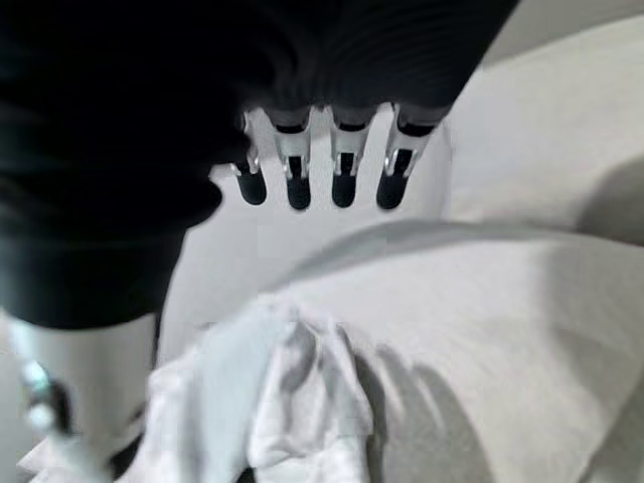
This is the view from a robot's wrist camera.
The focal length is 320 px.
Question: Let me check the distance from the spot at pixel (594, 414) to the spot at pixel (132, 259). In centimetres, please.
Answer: 22.3 centimetres.

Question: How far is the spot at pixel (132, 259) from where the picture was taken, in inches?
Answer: 2.3 inches.

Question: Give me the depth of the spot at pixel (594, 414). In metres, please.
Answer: 0.163 metres.

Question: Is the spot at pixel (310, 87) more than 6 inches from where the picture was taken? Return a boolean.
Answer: False

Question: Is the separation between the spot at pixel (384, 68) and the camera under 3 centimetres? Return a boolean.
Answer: False

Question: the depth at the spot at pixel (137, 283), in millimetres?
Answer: 61 millimetres.

